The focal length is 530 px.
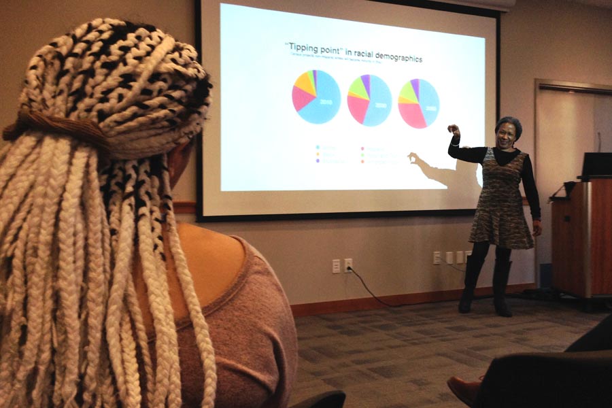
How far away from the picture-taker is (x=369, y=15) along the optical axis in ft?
14.2

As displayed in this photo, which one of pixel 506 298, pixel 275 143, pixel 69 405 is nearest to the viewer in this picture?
pixel 69 405

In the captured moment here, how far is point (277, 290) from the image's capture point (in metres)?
0.74

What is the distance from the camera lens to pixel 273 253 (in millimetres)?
4086

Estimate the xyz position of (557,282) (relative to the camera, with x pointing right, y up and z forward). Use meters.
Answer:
(2.16, -0.68, 4.58)

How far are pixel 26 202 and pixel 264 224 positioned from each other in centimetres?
342

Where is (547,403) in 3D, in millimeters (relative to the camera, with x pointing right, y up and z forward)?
(296, -245, 653)

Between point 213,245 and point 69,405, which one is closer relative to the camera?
point 69,405

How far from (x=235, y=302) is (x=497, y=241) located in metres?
3.69

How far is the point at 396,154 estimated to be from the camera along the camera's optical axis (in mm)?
4430

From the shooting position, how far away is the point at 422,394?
2467 mm

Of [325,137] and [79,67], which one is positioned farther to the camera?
[325,137]

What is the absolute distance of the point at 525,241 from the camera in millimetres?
3980

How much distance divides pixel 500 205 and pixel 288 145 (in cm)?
168

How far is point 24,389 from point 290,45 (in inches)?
147

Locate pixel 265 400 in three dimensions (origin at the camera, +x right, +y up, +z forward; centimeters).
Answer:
(-6, -27, 74)

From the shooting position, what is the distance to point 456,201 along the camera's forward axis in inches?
186

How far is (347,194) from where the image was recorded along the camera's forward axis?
4273 mm

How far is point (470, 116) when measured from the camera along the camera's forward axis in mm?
4746

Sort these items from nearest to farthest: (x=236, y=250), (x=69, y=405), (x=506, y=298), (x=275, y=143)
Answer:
(x=69, y=405) < (x=236, y=250) < (x=275, y=143) < (x=506, y=298)

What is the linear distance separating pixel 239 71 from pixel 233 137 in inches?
19.2

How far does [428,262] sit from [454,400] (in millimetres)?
2346

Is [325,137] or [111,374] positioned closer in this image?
[111,374]
